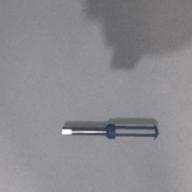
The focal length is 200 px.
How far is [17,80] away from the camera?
0.214m

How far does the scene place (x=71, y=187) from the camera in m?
0.233

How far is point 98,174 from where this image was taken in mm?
232

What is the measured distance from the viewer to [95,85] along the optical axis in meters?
0.218

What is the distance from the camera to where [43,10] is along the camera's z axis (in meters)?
0.207

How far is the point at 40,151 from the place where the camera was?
0.740ft

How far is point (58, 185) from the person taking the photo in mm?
232

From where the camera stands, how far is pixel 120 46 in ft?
0.703

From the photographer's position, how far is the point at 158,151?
231mm
